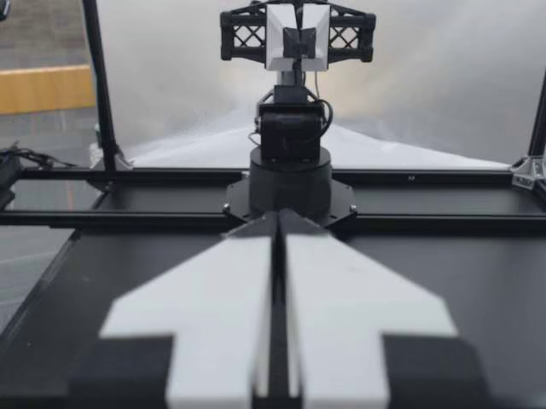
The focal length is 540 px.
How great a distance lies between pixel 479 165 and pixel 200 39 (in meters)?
0.469

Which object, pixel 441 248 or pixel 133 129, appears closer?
pixel 441 248

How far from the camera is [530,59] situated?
75.7cm

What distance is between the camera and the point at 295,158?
596mm

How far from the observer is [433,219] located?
0.679m

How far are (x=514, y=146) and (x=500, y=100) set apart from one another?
0.073 m

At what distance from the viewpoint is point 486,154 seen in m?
0.841

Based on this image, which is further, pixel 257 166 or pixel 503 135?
pixel 503 135

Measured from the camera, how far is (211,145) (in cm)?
92.1

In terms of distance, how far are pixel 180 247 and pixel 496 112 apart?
509 millimetres

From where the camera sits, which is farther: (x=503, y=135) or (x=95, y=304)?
(x=503, y=135)

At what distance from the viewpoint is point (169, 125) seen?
89.2 cm

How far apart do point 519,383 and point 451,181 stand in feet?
1.276

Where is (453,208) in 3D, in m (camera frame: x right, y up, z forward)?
(0.244, 0.006, 0.728)

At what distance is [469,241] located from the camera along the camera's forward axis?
66.3 centimetres

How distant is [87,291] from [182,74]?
1.357 feet

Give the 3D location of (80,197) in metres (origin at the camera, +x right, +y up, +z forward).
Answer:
(-0.301, 0.025, 0.860)

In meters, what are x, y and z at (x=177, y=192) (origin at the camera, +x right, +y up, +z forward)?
(-0.137, 0.030, 0.795)

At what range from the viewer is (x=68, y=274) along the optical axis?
1.984ft

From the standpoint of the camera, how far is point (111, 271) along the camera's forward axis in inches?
23.99

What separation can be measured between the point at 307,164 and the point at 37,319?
12.57 inches
